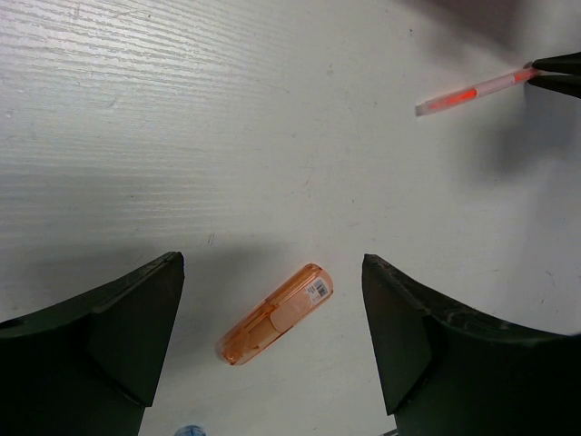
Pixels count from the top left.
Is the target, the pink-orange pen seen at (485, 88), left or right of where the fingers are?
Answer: right
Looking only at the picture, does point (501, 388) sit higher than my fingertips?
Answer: no
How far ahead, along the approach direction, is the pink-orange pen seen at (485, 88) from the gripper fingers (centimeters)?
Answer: 18.1
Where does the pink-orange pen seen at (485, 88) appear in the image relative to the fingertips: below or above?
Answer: above
